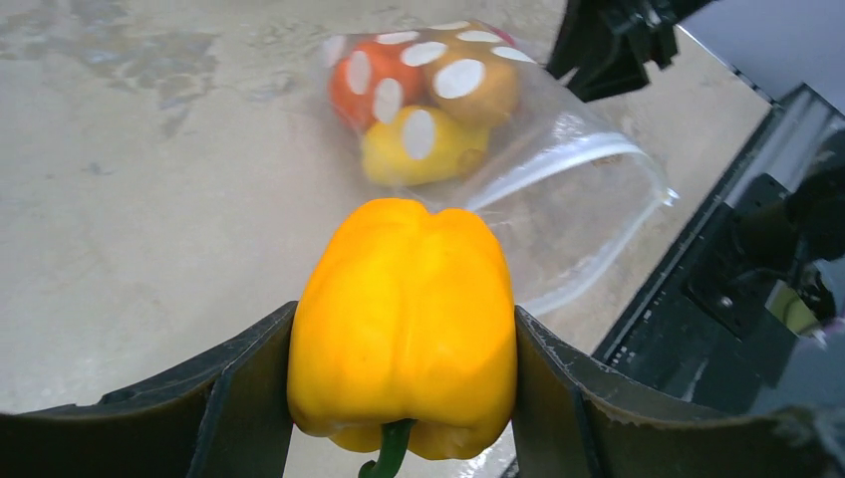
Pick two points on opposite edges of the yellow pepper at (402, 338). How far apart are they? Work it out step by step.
Real size: about 6.0 cm
Opposite edges: (292, 332), (515, 346)
Size in pixels = sqrt((515 - 292)^2 + (346 - 332)^2) = 223 px
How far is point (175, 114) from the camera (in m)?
0.35
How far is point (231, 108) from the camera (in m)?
0.36
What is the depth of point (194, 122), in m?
0.35
